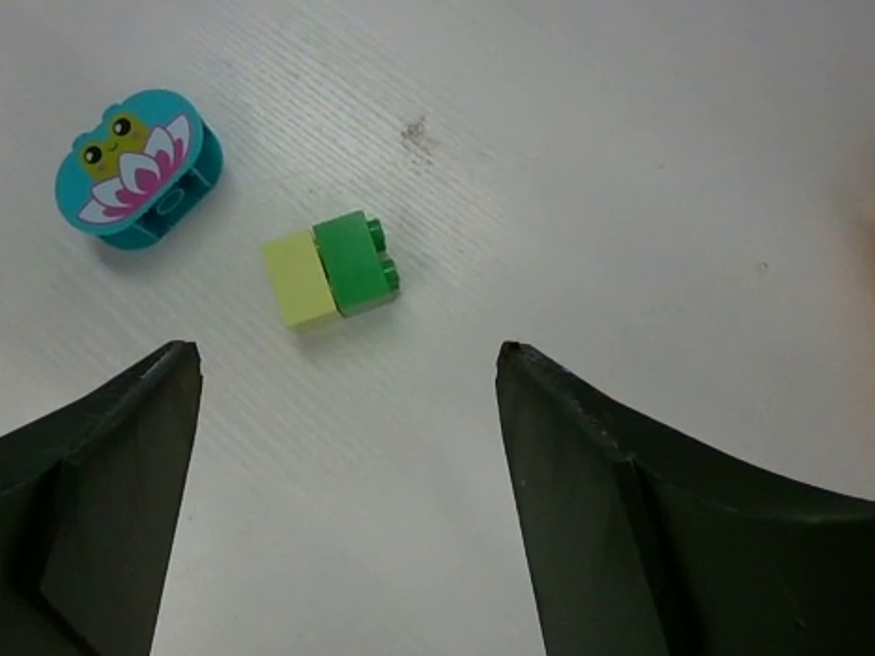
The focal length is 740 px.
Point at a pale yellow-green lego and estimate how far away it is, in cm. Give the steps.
Position in the image: (290, 256)
Endpoints: (284, 238), (313, 325)
Size in pixels = sqrt((313 - 284)^2 + (325 - 238)^2) = 92 px
Actual size ≈ 3.2 cm
Depth = focal length * actual size / size in pixels = 740 * 3.2 / 92 = 25.7 cm
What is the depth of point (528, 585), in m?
0.263
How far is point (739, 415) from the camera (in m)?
0.267
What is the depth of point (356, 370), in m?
0.282
